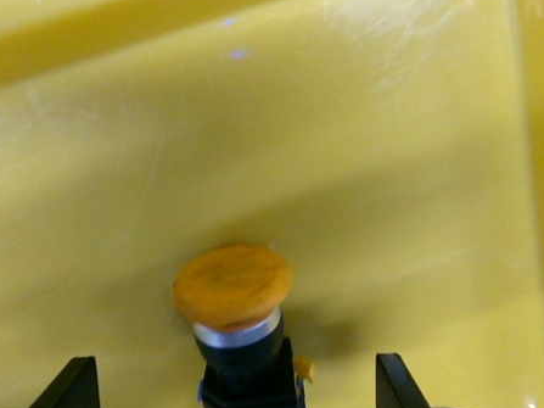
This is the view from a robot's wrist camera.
### Calculate the distance from the spot at (180, 272) to the spot at (156, 324).
(a) 67 mm
(b) 33 mm
b

### How far from the camera would you say the spot at (179, 222) is?
(a) 312 mm
(b) 161 mm
b

### What's the distance from my viewpoint to the spot at (180, 272)?
(a) 155 mm
(b) 812 mm
(c) 468 mm
(d) 270 mm
a

### Please tell me the depth of the spot at (245, 396) as seen from the camera.
(a) 73 mm
(b) 156 mm
b

### What's the length of the vector from the spot at (132, 184) to the spot at (269, 218)?
(a) 83 mm
(b) 146 mm
(c) 255 mm
(d) 47 mm
d

### the depth at the spot at (132, 184)?
(a) 291 mm
(b) 156 mm
b

### The spot at (269, 218): less than 200 mm from camera?
(a) No
(b) Yes
b

